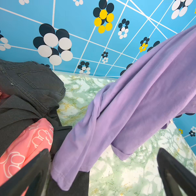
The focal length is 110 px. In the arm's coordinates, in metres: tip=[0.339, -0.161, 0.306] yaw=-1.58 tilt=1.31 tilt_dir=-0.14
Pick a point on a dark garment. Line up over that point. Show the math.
Dark garment: at (27, 79)
Spot straight below the gripper: (52, 195)
Gap right in the picture ≈ -0.169 m
Gap up in the picture ≈ 0.261 m
Picture right, in the arm's axes = (cos(yaw), sin(yaw)) = (cos(-1.58), sin(-1.58)) = (-0.009, -1.000)
Picture up, in the arm's axes = (-sin(yaw), cos(yaw)) = (1.000, -0.009)
Move = gap right · picture right + gap up · picture up = -0.169 · (-0.009, -1.000) + 0.261 · (1.000, -0.009) = (0.263, 0.167) m
New position = tip + move = (0.339, -0.161) + (0.263, 0.167) = (0.602, 0.006) m
Length of the move = √(0.263² + 0.167²) = 0.312 m
Already lined up (within 0.02 m)? 0.312 ≥ 0.02, so no
